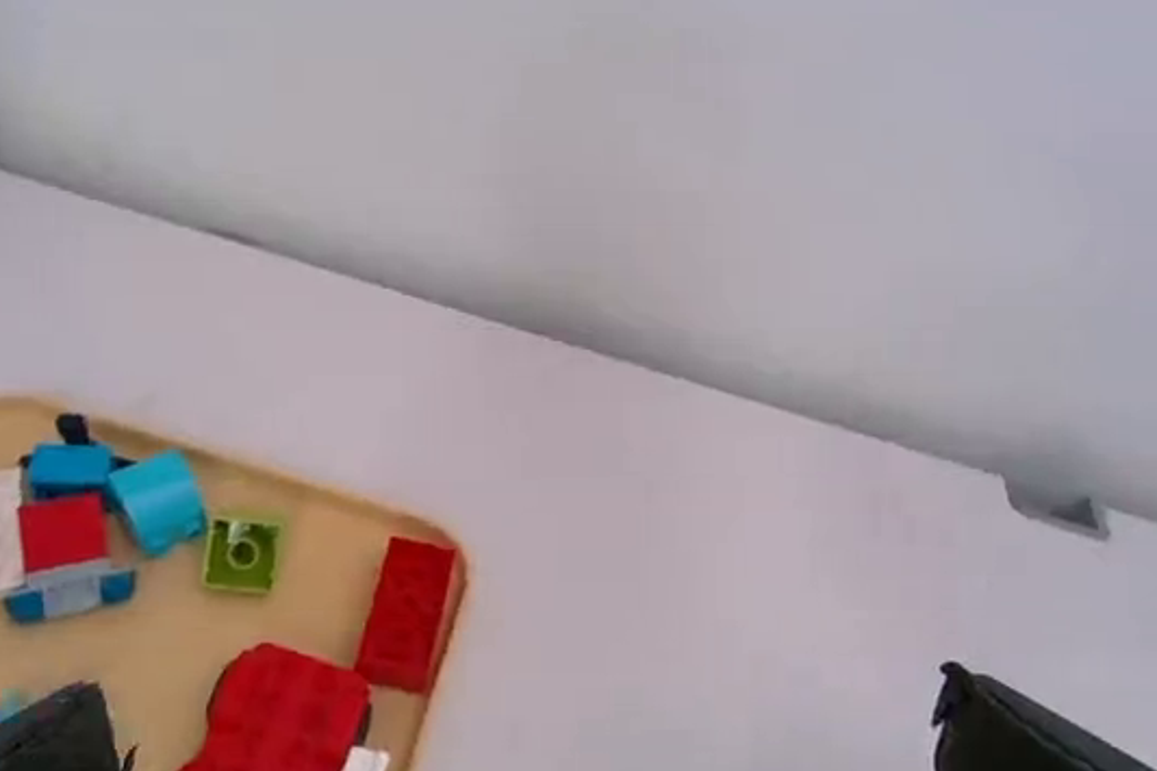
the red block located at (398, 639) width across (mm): 29
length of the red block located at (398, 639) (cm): 6.5
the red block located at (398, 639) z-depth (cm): 36.5
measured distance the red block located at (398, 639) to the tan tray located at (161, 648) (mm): 102
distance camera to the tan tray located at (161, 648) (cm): 36.2
